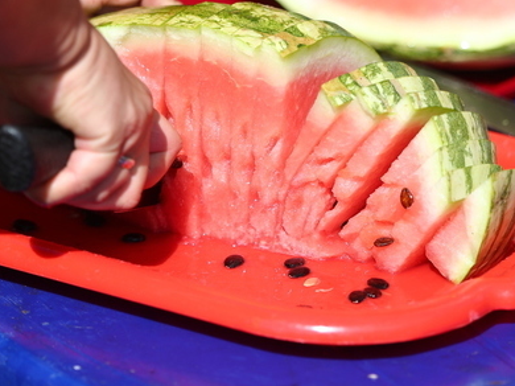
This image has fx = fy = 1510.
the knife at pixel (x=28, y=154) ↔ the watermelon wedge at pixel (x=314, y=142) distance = 6.6 inches
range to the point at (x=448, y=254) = 30.9 inches
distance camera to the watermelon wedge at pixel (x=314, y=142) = 32.2 inches
